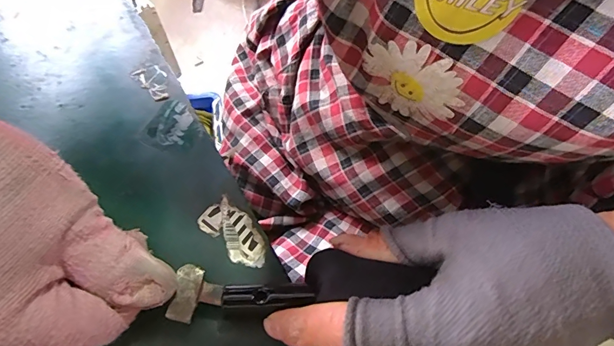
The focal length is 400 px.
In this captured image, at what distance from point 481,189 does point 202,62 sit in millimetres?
1045

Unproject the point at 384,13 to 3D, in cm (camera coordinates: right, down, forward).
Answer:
(3.2, -6.7, 16.7)

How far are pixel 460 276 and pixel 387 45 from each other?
10.3 cm

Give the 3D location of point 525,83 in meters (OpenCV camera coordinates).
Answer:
(0.089, -0.036, 0.163)

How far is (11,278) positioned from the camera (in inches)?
5.41

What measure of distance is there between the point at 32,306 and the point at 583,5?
0.226 m

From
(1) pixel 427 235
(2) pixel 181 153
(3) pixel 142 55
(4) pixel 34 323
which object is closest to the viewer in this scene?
(4) pixel 34 323

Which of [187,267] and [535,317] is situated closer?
[535,317]

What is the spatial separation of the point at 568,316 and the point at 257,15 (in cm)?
34.7

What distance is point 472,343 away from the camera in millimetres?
143

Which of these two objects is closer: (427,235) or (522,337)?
(522,337)

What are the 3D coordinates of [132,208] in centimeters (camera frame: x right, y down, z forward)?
(-9.7, 2.0, 22.2)

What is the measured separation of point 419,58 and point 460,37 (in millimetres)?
18

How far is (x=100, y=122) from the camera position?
243mm

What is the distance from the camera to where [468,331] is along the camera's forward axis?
14.4 centimetres

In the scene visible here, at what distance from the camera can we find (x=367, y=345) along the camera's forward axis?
0.151 m

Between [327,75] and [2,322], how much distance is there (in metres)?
0.252

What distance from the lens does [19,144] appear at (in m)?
0.148

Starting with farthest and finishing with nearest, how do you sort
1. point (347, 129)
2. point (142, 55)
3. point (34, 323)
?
point (347, 129) > point (142, 55) > point (34, 323)

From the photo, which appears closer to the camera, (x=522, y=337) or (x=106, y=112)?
(x=522, y=337)

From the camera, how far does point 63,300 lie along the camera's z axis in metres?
0.156

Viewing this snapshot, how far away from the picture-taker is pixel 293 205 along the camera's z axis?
358mm

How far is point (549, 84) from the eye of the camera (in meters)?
0.158
